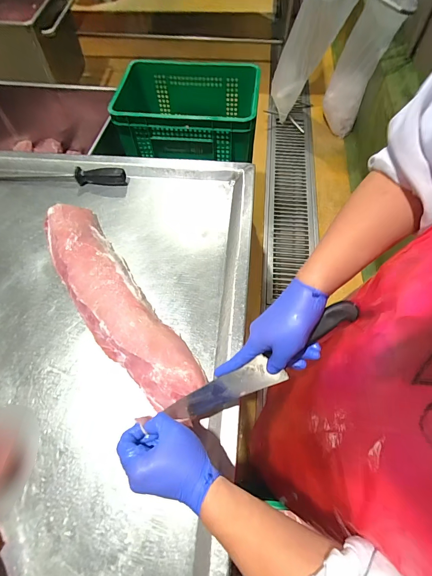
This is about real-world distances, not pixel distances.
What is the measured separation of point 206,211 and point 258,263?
93.2 centimetres

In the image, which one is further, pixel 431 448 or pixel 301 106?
pixel 301 106

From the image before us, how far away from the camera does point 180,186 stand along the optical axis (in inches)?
30.10

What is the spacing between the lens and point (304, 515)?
615mm

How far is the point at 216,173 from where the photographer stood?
2.486ft

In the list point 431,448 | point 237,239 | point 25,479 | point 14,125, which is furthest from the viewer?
point 14,125

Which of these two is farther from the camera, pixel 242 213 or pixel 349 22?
pixel 349 22

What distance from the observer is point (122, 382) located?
21.38 inches

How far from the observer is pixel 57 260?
24.97 inches

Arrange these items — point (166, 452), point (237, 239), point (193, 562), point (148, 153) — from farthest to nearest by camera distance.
point (148, 153), point (237, 239), point (193, 562), point (166, 452)

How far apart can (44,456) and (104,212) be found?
51.0cm

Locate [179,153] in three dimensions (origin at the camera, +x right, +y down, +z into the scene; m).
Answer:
(-0.138, -0.513, 1.169)

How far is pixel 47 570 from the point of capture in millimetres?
442

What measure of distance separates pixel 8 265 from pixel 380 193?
0.718 meters

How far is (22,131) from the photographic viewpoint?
1.447 m

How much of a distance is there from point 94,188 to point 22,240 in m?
0.205

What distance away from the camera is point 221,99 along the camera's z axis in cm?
128.9

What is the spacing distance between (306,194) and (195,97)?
0.932 metres

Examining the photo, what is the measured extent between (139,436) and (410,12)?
2.363 meters

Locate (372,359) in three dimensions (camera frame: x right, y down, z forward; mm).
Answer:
(146, 66, 286)

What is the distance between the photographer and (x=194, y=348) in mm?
569

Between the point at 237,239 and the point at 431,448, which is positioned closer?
the point at 431,448

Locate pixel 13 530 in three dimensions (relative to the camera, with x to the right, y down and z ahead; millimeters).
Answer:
(-308, 371, 468)
